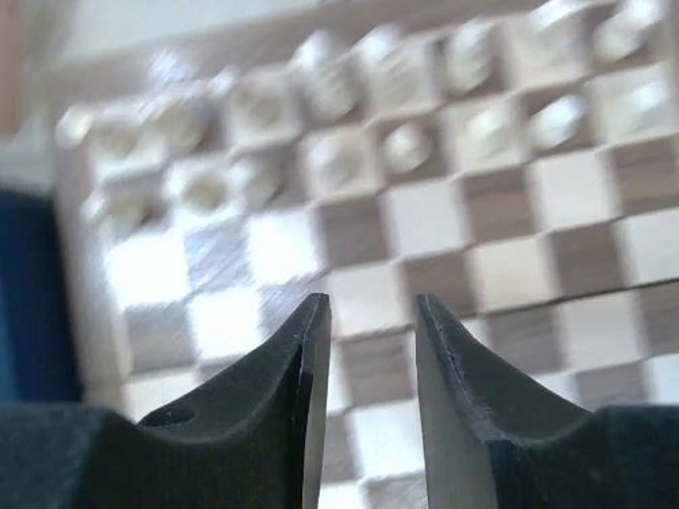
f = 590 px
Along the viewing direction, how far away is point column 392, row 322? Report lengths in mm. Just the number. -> 243
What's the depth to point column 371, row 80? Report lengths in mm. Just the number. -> 245
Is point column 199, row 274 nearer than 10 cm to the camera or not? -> nope
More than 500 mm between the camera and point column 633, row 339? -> nope
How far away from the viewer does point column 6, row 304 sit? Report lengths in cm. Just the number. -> 23.6
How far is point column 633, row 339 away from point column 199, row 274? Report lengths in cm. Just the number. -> 18.2
